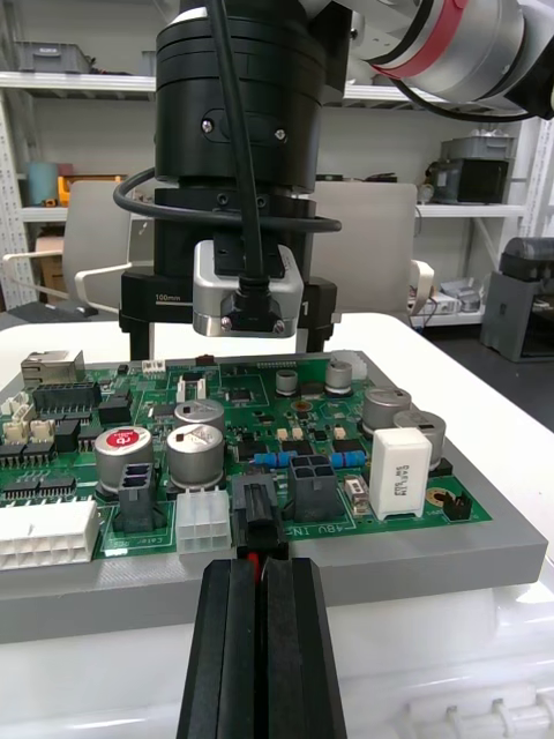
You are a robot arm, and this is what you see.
**Question:** The point at [83, 639] or the point at [298, 177]: which one is farther away from the camera?
A) the point at [298, 177] B) the point at [83, 639]
**Answer:** A

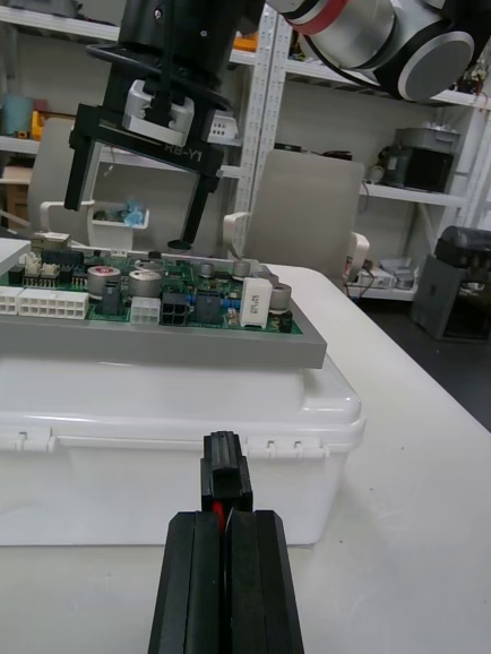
**Question:** The point at [341, 218] or the point at [484, 386]: which one is farther away from the camera?
A) the point at [484, 386] B) the point at [341, 218]
**Answer:** A

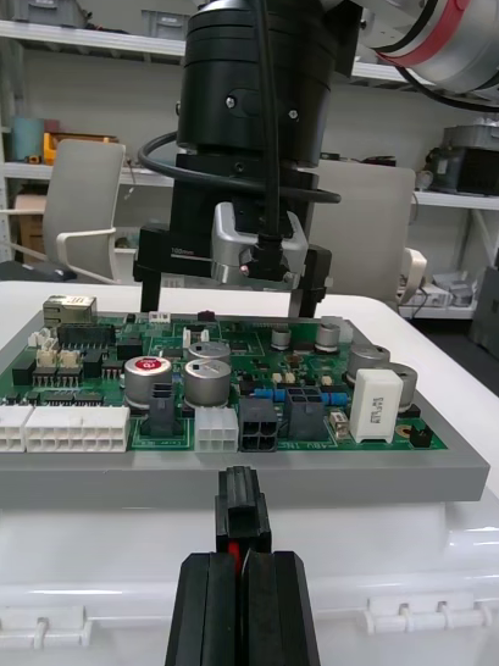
**Question:** The point at [292, 633] or the point at [421, 175]: which one is farther away from the camera?
A) the point at [292, 633] B) the point at [421, 175]
**Answer:** B

